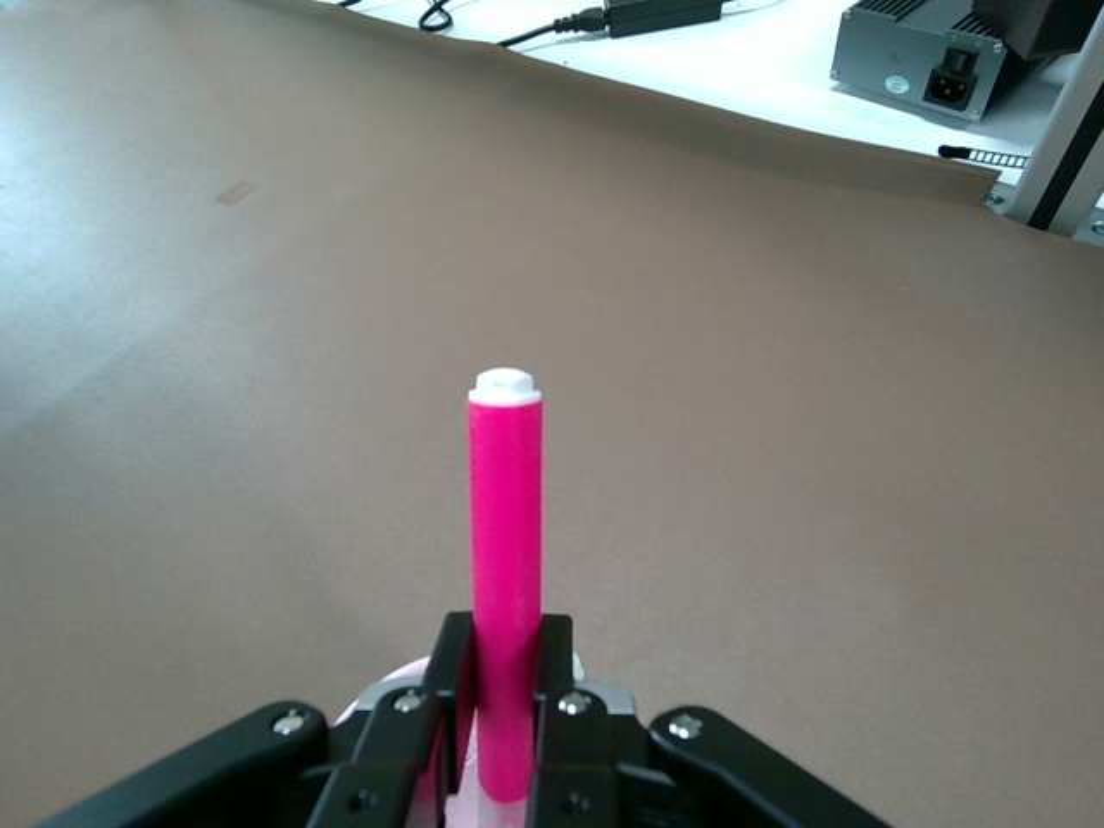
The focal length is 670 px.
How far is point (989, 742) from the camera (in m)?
0.242
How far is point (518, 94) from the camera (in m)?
0.590
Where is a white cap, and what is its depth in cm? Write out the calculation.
Pixel: (501, 387)
Opposite edges: (476, 387), (533, 387)
Size in pixels = 533 − 476 = 57 px
True size ≈ 1.1 cm
Depth = focal length × true size / size in pixels = 670 × 1.1 / 57 = 12.9 cm
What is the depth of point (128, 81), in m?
0.725
